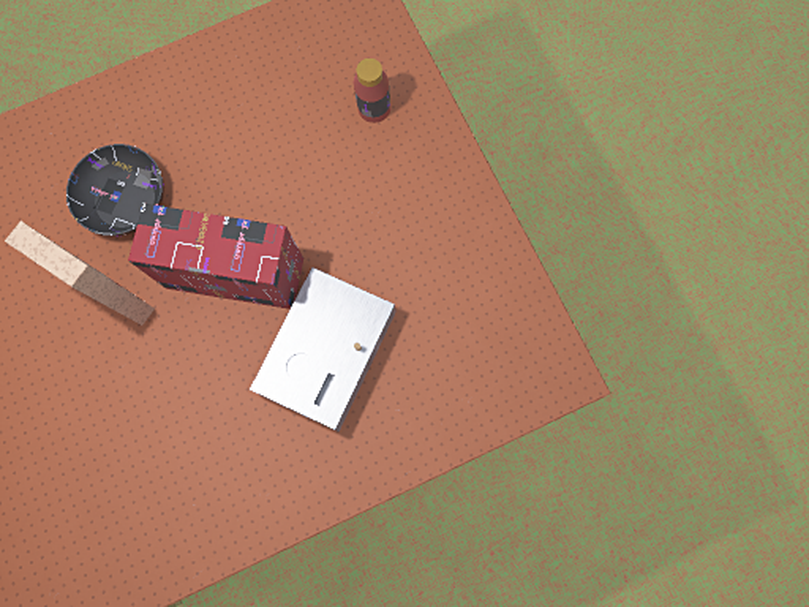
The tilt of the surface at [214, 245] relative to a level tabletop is 0°.
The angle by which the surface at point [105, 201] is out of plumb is 90°.
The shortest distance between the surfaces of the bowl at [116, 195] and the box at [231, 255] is 3 centimeters.
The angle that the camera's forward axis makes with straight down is 13°.
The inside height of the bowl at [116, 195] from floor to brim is 3 centimeters.
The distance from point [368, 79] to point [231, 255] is 27 centimeters.
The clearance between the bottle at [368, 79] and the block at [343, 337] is 21 centimeters.
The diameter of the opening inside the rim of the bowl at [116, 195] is 11 centimeters.
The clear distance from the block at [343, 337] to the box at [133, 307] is 16 centimeters.
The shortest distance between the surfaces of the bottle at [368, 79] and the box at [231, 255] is 20 centimeters.
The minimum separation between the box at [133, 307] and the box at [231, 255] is 3 centimeters.
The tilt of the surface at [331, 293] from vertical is 90°.
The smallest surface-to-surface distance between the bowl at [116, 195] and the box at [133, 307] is 4 centimeters.
